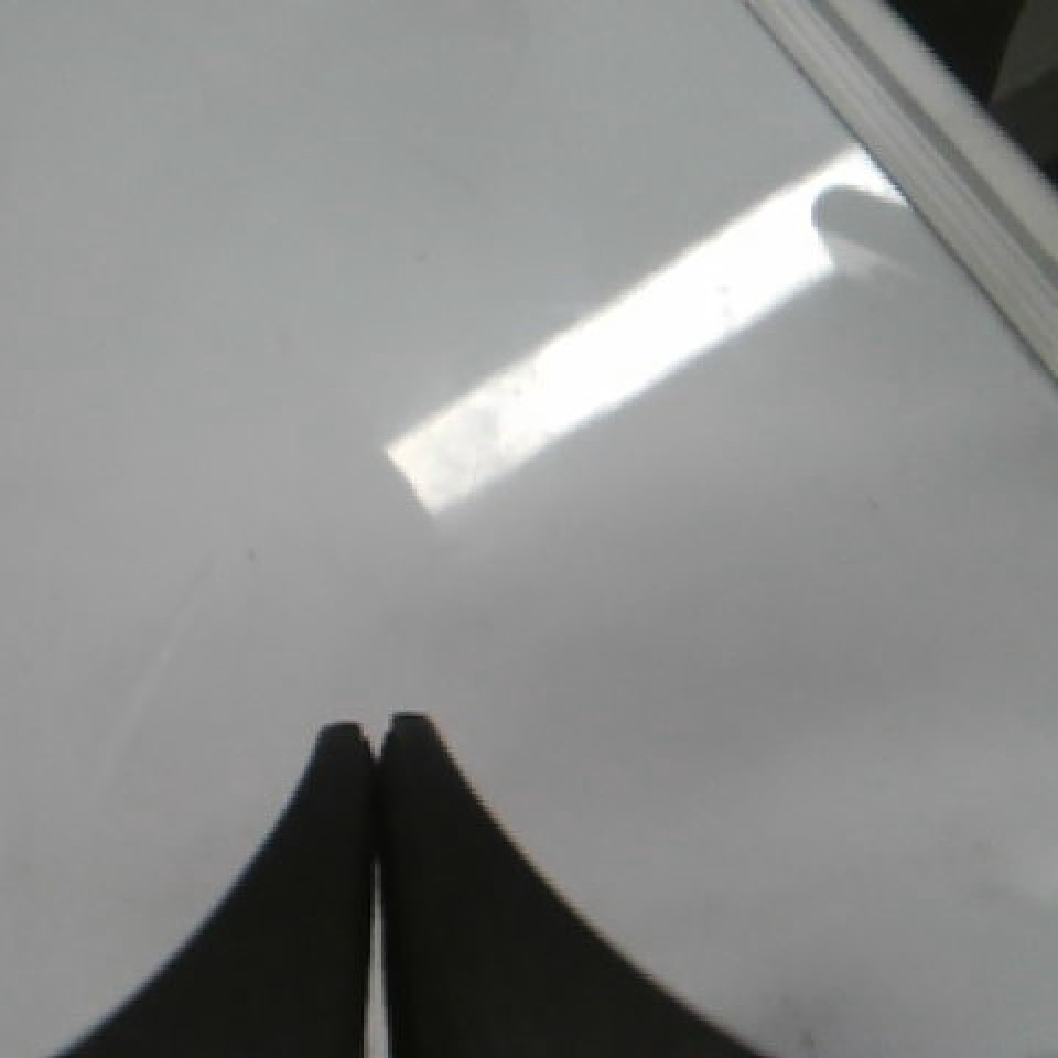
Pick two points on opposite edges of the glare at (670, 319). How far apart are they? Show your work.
Real size ≈ 12.4 cm
Endpoints: (411, 488), (886, 179)
Apparent size = sqrt((886 - 411)^2 + (488 - 179)^2) = 567 px
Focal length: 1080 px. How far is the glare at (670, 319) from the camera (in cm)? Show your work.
Distance = focal length * real size / apparent size = 1080 * 12.4 / 567 = 23.6 cm
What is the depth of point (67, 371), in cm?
31.0
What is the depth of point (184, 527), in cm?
28.2
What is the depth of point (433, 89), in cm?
28.5
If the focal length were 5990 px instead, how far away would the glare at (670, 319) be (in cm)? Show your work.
Distance = focal length * real size / apparent size = 5990 * 12.4 / 567 = 131.0 cm
